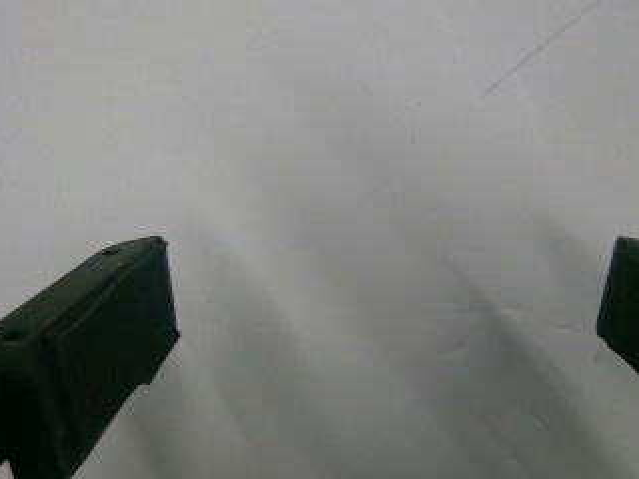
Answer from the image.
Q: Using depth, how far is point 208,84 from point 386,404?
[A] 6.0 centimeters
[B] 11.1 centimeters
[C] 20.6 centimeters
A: [B]
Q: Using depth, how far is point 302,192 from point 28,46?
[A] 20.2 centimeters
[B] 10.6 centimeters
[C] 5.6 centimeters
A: [B]
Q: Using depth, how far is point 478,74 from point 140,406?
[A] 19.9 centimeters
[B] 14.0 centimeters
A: [B]
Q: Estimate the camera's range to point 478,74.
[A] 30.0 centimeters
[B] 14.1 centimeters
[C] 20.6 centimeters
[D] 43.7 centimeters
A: [B]
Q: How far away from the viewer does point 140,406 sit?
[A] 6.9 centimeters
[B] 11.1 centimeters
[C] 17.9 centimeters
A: [B]
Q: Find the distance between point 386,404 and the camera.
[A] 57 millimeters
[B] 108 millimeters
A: [B]
